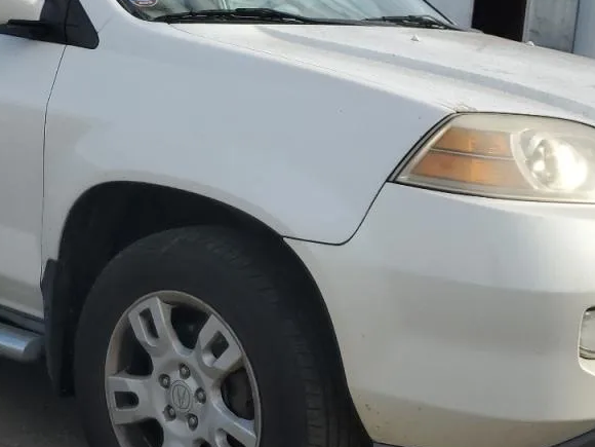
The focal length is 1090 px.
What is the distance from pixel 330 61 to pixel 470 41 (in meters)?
1.02

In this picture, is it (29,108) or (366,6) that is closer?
(29,108)

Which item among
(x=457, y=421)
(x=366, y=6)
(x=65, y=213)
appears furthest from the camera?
(x=366, y=6)

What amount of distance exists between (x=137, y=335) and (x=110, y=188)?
1.32ft

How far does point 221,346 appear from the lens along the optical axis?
8.96 feet

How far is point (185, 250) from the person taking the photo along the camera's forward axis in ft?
8.97

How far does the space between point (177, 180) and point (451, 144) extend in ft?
2.29

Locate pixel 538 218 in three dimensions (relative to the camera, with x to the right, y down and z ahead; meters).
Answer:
(0.51, -0.01, 2.37)

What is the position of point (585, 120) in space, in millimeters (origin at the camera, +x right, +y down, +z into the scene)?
(676, -243, 2621)

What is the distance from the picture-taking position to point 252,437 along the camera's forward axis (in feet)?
8.75

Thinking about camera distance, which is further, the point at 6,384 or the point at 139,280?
the point at 6,384

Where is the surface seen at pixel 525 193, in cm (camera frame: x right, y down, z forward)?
(50, -7, 242)

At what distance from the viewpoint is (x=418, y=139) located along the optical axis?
2.44 metres

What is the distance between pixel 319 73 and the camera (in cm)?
261

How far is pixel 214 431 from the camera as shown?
9.04ft

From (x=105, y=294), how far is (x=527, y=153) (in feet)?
3.83

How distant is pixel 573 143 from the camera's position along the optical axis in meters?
2.56

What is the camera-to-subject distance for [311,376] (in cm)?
254

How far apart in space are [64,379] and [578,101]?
1.62 metres

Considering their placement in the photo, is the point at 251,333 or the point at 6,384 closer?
the point at 251,333

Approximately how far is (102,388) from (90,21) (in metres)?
1.02

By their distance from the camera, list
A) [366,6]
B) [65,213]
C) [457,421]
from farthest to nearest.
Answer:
[366,6] > [65,213] > [457,421]

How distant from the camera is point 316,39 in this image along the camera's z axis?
3.04 m
